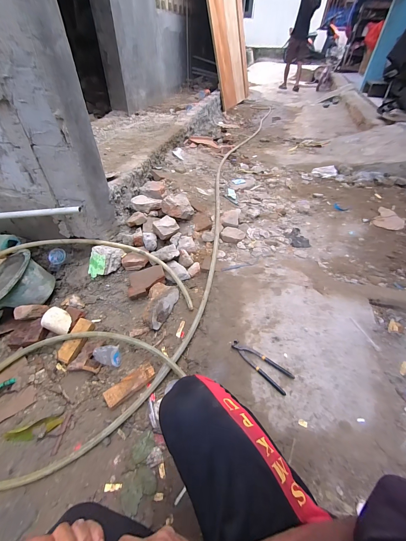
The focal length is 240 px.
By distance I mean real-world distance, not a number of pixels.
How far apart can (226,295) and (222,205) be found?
23.22 inches

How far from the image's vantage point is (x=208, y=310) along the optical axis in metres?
0.941

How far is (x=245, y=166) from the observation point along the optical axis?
5.805 ft

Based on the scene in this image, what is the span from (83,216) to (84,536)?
991 millimetres

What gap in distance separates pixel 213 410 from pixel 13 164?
1122mm

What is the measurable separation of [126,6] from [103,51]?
34.4cm

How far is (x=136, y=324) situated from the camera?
94.0 centimetres

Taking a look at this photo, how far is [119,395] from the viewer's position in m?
0.753

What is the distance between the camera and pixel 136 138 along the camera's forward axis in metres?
1.621

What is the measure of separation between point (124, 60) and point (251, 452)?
2494 millimetres

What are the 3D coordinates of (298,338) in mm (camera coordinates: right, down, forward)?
(340, 241, 840)

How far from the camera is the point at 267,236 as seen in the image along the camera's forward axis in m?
1.213

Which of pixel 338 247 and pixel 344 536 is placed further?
pixel 338 247

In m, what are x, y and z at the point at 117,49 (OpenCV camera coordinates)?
(-0.641, -1.656, 1.761)

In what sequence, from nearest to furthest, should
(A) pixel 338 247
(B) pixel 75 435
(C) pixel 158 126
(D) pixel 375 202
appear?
(B) pixel 75 435 → (A) pixel 338 247 → (D) pixel 375 202 → (C) pixel 158 126

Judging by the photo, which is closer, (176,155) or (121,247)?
(121,247)

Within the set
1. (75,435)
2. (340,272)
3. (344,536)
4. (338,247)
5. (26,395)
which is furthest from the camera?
(338,247)

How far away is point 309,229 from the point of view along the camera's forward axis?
1265mm

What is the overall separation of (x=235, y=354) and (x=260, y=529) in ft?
1.566

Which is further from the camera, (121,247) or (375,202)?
(375,202)

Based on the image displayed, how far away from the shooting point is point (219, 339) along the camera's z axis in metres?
0.859

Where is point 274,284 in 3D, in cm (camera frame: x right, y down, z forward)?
(29.9, 5.9, 98.9)

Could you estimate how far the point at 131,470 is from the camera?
2.148 ft
